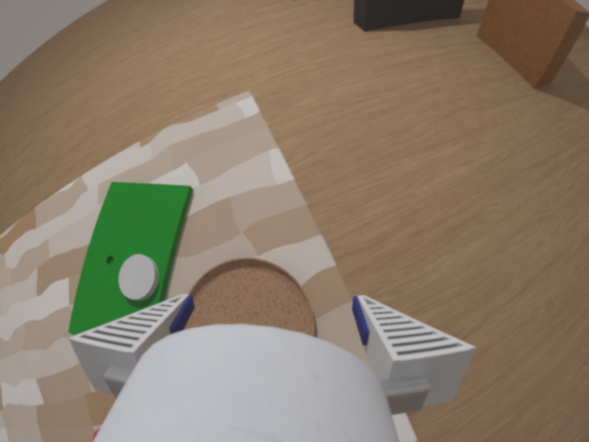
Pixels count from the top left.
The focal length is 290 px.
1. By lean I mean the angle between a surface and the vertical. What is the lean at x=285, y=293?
Roughly 90°.
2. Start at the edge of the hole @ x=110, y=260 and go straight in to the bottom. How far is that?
Roughly 0.5 centimetres.
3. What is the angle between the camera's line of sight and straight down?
Roughly 23°.
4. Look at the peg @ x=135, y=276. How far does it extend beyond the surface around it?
Roughly 0.9 centimetres.
